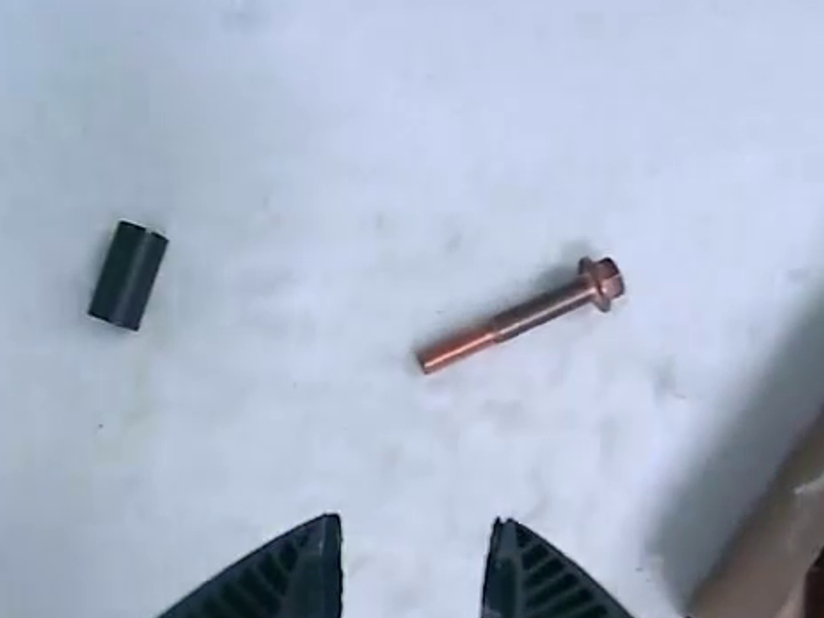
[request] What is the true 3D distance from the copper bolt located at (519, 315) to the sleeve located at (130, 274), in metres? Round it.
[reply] ~0.13 metres
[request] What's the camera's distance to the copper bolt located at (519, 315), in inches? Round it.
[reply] ~10 inches
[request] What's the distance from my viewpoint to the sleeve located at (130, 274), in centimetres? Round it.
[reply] ~26 centimetres
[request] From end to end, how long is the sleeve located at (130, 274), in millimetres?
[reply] ~34 millimetres
